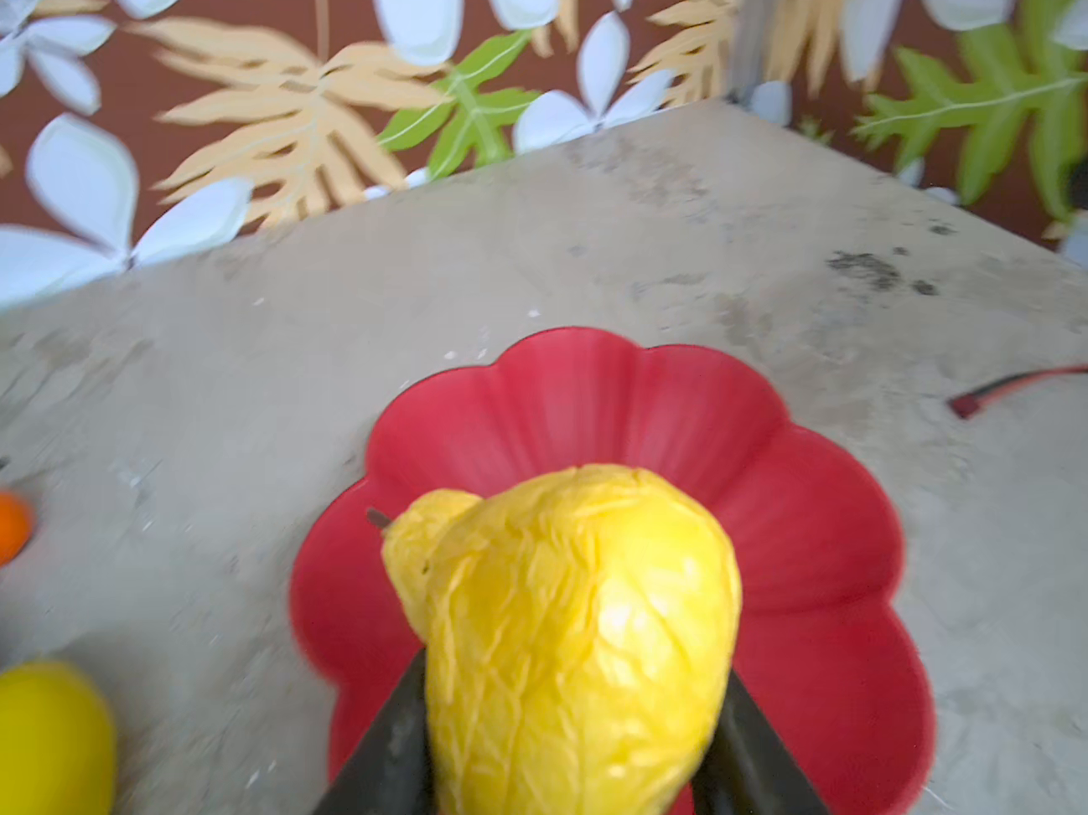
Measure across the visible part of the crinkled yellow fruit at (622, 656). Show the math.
True size ~ 4.2 cm
Opposite edges: (428, 701), (736, 630)
Apparent size = sqrt((736 - 428)**2 + (701 - 630)**2) = 316 px
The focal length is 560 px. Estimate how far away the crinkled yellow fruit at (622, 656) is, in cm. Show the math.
Distance from the camera = focal length * true size / apparent size = 560 * 4.2 / 316 = 7.4 cm
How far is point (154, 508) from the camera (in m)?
0.308
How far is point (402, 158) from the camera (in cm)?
58.1
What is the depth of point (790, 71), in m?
0.721
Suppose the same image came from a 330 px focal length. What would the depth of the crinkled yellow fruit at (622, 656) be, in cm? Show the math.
Distance from the camera = focal length * true size / apparent size = 330 * 4.2 / 316 = 4.4 cm
